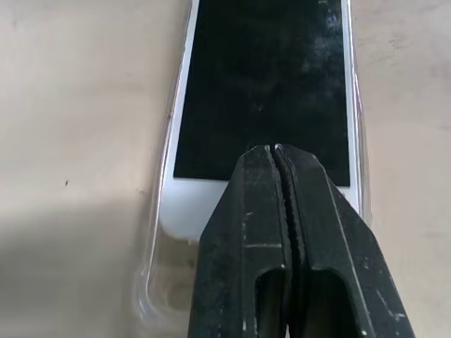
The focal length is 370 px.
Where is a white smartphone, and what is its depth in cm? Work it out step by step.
Position in the image: (266, 78)
Edge pixels: (177, 86), (355, 83)
Size in pixels = √((355 − 177)² + (86 − 83)²) = 178 px
Actual size ≈ 5.9 cm
Depth = focal length × actual size ÷ size in pixels = 370 × 5.9 ÷ 178 = 12.3 cm
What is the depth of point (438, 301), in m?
0.095
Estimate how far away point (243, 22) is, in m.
0.131
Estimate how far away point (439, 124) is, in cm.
12.0
